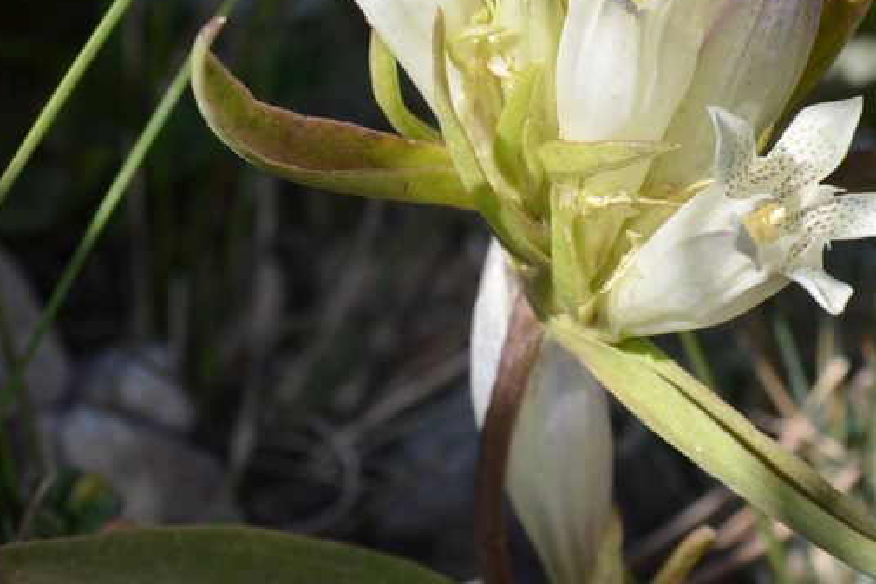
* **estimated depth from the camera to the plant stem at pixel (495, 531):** 29 centimetres
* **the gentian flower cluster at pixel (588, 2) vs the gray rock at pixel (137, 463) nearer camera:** The gentian flower cluster
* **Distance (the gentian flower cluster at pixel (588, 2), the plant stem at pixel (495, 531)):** 7 centimetres
